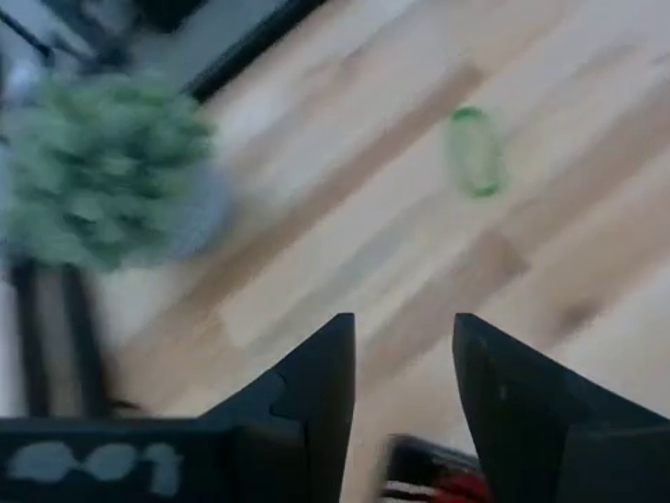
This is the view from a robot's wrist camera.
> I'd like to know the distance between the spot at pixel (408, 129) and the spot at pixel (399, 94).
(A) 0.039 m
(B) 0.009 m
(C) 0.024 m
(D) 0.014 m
A
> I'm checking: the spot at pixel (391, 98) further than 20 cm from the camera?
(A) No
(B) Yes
B
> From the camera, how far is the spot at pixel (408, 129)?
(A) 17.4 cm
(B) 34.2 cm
B
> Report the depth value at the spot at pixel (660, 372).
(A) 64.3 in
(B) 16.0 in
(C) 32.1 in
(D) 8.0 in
D
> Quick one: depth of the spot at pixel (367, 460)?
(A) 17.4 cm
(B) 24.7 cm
B
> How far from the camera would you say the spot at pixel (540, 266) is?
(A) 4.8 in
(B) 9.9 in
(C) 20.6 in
B
